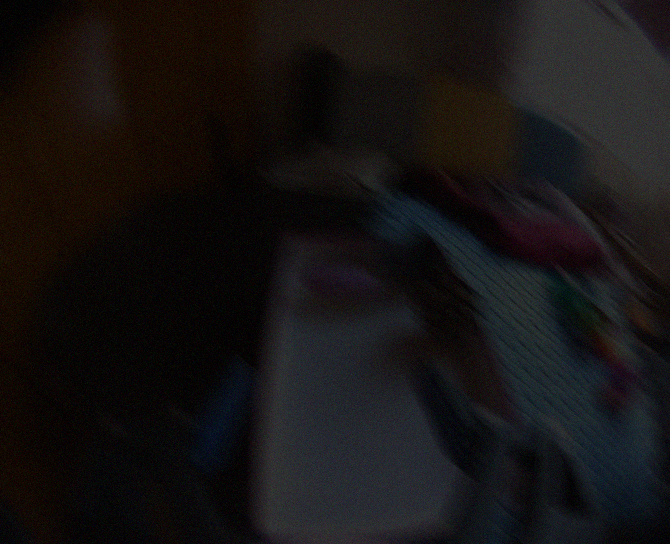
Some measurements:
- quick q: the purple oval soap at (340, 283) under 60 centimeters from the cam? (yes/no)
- Yes.
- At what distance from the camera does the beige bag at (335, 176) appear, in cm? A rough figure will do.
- ~57 centimeters.
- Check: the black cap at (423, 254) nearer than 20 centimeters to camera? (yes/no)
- No.
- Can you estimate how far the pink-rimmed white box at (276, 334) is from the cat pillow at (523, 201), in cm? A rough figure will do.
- ~83 centimeters.
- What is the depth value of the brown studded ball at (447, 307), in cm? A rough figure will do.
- ~21 centimeters.
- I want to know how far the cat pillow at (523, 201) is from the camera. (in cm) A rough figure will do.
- ~61 centimeters.
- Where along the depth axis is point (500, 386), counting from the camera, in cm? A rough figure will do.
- ~17 centimeters.
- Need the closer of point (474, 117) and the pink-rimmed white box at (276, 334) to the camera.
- The pink-rimmed white box at (276, 334).
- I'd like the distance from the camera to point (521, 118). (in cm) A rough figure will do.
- ~61 centimeters.
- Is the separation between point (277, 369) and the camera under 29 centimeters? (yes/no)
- Yes.
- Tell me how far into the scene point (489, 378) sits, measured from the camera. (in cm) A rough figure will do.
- ~19 centimeters.
